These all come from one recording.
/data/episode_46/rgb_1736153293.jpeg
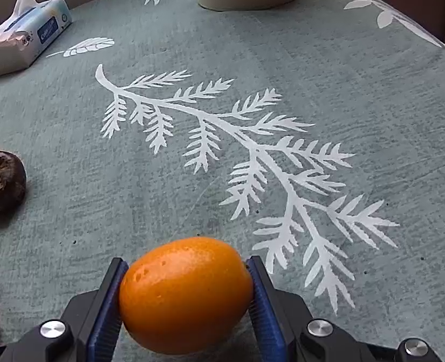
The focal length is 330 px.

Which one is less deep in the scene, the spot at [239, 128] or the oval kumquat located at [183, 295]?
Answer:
The oval kumquat located at [183, 295].
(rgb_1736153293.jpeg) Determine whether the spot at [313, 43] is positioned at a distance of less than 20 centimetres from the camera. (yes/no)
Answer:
No.
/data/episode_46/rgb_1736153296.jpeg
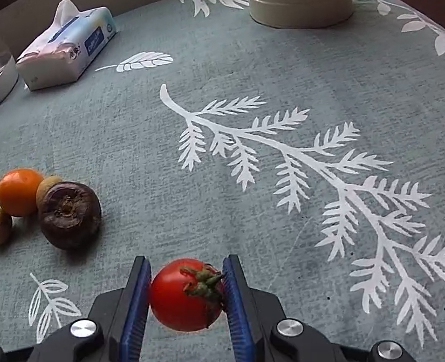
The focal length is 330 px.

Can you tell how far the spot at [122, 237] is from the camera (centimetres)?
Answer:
19.5 centimetres.
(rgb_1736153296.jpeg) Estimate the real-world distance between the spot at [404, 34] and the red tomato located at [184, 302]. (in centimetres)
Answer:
31.1 centimetres.
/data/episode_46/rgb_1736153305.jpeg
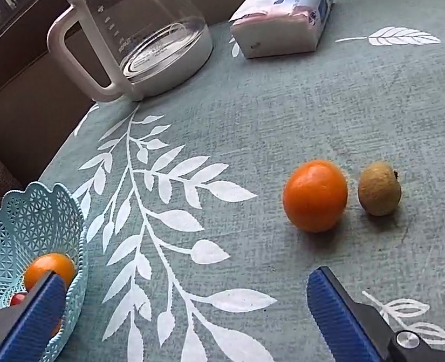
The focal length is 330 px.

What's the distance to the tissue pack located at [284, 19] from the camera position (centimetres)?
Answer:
30.8 centimetres.
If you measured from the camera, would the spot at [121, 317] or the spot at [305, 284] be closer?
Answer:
The spot at [305, 284].
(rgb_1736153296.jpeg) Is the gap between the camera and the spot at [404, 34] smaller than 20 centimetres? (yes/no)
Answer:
No.
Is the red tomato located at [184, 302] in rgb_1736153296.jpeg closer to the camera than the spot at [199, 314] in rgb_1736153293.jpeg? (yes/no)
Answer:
No.
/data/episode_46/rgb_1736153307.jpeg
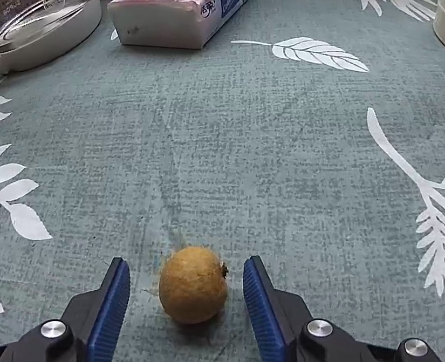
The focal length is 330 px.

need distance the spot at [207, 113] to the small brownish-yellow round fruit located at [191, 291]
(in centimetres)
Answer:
11.7 centimetres.
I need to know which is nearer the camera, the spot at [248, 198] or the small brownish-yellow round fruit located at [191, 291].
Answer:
The small brownish-yellow round fruit located at [191, 291].
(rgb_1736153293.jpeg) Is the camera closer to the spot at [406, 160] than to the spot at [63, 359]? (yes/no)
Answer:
No.
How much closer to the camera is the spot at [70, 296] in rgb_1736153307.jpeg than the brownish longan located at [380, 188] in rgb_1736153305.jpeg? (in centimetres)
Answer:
3.0 centimetres.
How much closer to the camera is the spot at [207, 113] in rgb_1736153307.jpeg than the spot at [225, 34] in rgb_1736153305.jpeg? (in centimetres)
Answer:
25.9 centimetres.
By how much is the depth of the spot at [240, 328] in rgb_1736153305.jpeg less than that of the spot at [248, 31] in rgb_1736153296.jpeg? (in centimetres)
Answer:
16.4 centimetres.
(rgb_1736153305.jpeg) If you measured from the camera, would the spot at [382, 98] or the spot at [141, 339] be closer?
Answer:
The spot at [141, 339].
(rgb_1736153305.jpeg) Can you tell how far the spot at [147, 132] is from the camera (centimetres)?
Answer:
35.4 centimetres.
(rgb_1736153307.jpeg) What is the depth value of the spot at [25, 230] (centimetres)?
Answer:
16.2 centimetres.
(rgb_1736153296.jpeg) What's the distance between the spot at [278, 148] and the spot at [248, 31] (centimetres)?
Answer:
18.6 centimetres.
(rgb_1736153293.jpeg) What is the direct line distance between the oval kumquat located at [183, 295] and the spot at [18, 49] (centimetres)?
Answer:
38.1 centimetres.
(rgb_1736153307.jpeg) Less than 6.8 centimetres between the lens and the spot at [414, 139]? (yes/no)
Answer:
No.
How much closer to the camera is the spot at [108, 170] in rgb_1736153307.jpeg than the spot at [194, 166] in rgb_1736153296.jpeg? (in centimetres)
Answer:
3.7 centimetres.
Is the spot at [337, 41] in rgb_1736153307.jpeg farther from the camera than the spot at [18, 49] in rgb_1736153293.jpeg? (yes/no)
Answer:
No.
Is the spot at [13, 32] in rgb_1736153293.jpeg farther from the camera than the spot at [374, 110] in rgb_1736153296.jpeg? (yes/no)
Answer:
Yes.
